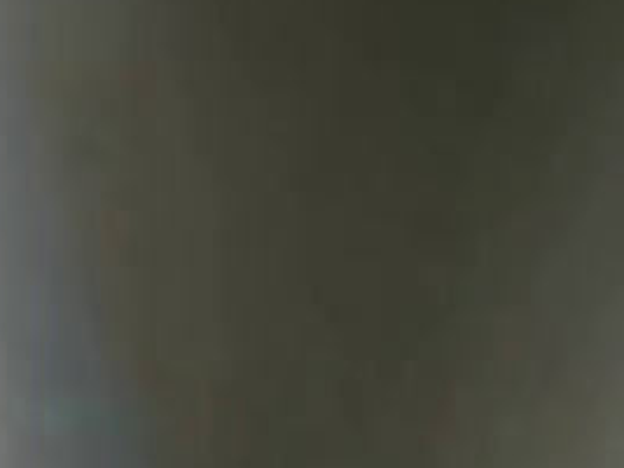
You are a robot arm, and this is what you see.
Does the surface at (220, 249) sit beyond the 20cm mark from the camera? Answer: Nope
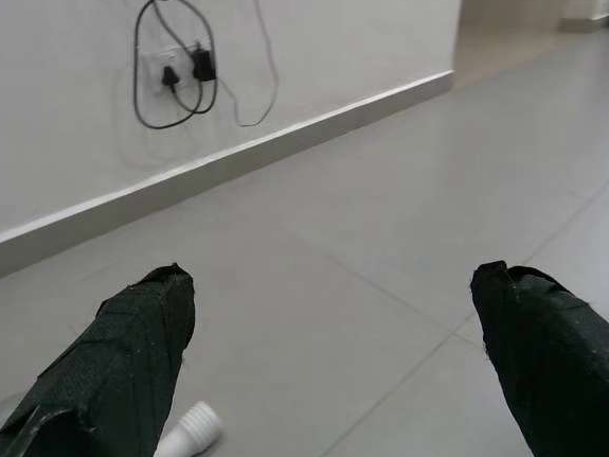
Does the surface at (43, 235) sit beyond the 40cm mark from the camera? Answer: Yep
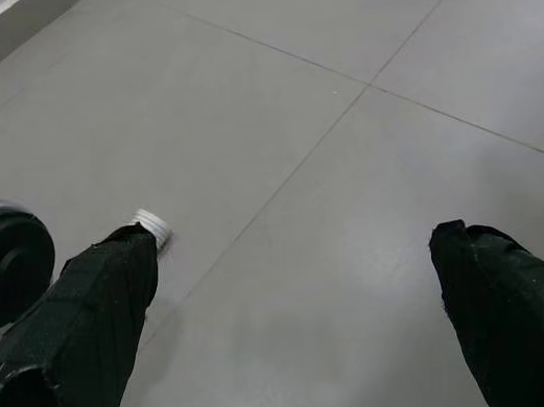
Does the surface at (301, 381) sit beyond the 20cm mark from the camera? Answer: Yep
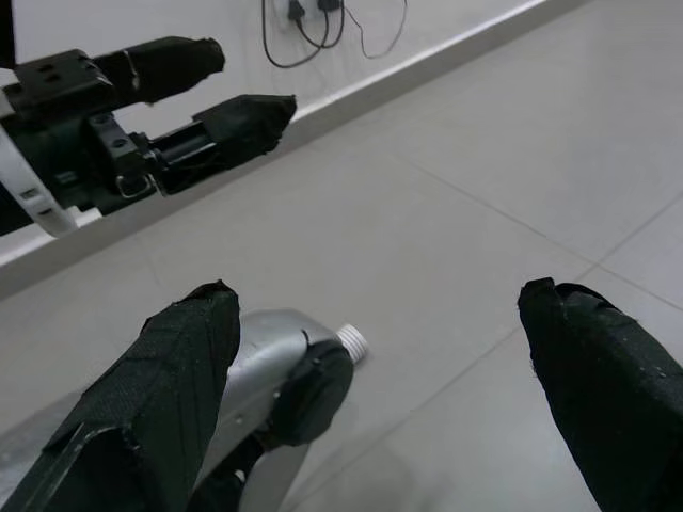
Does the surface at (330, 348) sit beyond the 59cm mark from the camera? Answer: Nope
